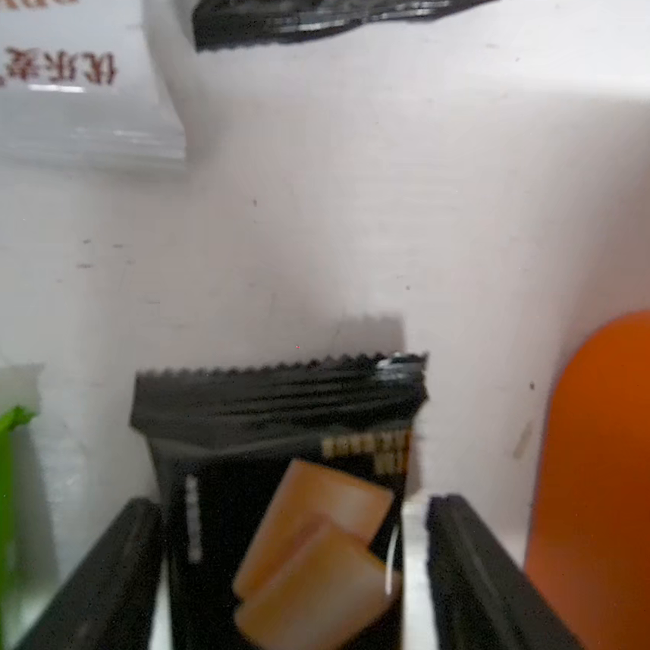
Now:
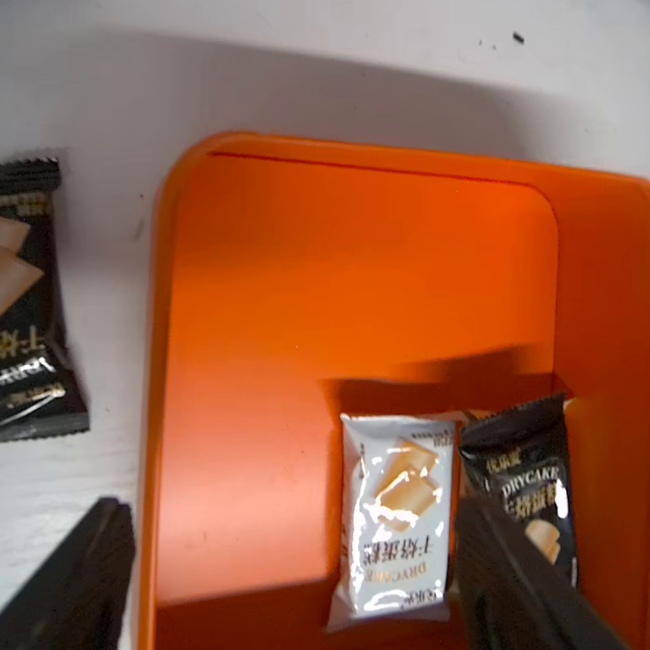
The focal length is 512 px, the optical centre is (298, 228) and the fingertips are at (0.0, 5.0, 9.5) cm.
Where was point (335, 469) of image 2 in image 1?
out of view
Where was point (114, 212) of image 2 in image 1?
[485, 414]
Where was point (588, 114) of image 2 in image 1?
out of view
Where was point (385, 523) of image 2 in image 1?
out of view
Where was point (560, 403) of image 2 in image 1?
out of view
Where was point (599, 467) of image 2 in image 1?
out of view
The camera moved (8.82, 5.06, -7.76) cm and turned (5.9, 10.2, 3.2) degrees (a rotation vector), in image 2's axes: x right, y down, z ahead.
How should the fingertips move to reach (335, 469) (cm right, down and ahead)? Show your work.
Same point in image 1: out of view, so can't triangulate
Estimated depth ≈ 20.8 cm
Right of the camera ≈ 1.5 cm
Down from the camera ≈ 9.2 cm
From the fingertips = (right, down, depth) − fingertips = (1.5, 9.2, 20.8) − (0.0, 5.0, 9.5) = (1.5, 4.2, 11.3) cm
Is that point where the fingertips would close? no
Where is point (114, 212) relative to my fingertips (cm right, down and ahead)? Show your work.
Same point in image 1: (485, 414)
Lens distortion: small
Corrected for the turn = (485, 414) rotated by (-5.9, -10.2, -3.2) degrees = (404, 457)
Disparity in x = 404 − 114 = 290 px
Pixels from centre = 404 − 298 = 106 px
Depth = (focal length × move right − pixels from centre × move ahead) / disparity = (512 × 8.82 − 106 × (-7.76)) / 290 = (4515.84 − (-822.56)) / 290 = 5338.4 / 290 = 18.4 cm
Right of the camera = (x − centre x) × depth / focal length = (114 − 298) × 18.4 / 512 = -6.6 cm
Down from the camera = (y − centre y) × depth / focal length = (212 − 228) × 18.4 / 512 = -0.6 cm
From the fingertips = (right, down, depth) − fingertips = (-6.6, -0.6, 18.4) − (0.0, 5.0, 9.5) = (-6.6, -5.6, 8.9) cm
Is that point where the fingertips would close? no
